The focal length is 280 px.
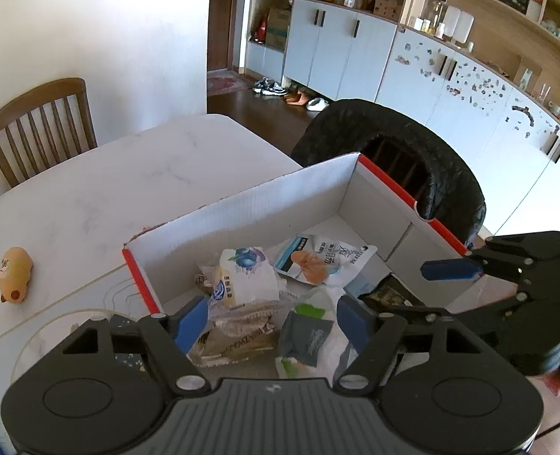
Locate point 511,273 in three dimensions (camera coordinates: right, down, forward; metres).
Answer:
(0.168, 0.032, 0.147)

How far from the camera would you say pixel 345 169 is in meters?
0.319

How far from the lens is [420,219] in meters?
0.275

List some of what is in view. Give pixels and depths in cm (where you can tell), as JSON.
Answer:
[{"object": "blueberry packet", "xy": [244, 275], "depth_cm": 21.3}, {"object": "black lined bin", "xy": [405, 161], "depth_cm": 65.0}, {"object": "tan plush toy", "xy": [14, 275]}, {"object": "dark camouflage packet", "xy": [391, 295], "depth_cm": 24.8}, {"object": "orange-print pouch", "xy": [320, 259], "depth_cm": 29.9}, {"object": "wooden chair", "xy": [38, 128]}]

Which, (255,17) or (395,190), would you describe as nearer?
(395,190)

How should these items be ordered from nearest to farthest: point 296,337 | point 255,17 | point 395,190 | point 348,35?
point 296,337 → point 395,190 → point 348,35 → point 255,17

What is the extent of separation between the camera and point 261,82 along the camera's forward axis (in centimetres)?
236.9

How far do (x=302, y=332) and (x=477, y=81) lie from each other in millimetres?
1710

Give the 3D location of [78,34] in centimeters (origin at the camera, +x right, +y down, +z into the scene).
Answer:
(-70.5, -69.1, 59.7)

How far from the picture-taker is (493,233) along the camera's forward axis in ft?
4.765

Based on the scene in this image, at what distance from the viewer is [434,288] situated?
0.940 feet

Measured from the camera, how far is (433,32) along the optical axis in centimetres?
130.1

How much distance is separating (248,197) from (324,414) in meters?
0.216

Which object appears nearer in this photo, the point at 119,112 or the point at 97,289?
the point at 97,289

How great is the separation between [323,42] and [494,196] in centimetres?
166.2

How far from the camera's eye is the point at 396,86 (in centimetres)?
156.6

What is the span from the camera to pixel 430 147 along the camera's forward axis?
0.543 m

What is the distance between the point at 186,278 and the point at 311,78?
228.0 centimetres
